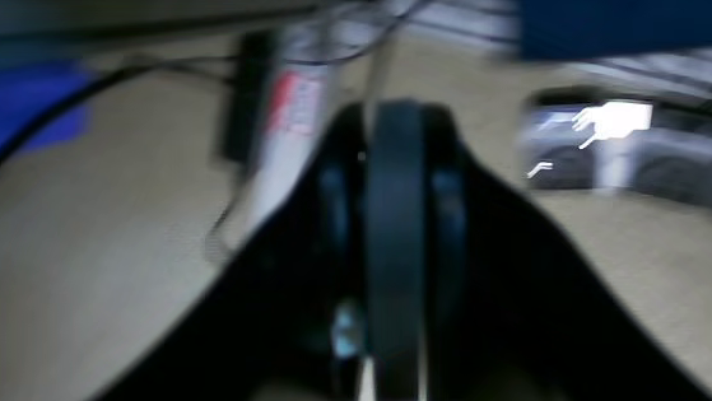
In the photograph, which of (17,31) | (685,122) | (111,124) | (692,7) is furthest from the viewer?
(111,124)

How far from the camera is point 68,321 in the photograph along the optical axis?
1222mm

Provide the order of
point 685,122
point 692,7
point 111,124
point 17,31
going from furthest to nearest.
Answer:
1. point 111,124
2. point 685,122
3. point 17,31
4. point 692,7

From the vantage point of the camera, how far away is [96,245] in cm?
115.6

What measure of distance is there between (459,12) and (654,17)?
713 mm

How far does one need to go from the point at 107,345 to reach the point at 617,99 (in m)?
0.91

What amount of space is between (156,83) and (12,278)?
0.46m

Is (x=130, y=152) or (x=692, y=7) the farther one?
(x=130, y=152)

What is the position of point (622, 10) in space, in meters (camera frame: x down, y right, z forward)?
(-0.036, 0.051, 0.128)

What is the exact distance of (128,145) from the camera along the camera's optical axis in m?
1.08

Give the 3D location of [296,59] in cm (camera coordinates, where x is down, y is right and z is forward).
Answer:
(-17.5, -7.2, 87.0)

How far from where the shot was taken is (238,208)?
1062mm

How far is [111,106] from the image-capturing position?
107.2 centimetres

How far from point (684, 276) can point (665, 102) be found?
23.4cm

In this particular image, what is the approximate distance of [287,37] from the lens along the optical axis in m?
0.86

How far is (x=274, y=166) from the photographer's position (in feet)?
3.09

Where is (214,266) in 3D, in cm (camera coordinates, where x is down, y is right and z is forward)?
(10.3, -21.6, 110.4)

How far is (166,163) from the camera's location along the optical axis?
1073 millimetres

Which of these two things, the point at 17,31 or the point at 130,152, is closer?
the point at 17,31

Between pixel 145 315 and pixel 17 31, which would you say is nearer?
pixel 17 31

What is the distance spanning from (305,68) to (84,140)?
425 mm

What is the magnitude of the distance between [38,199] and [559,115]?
829mm

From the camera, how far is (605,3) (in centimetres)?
12.9
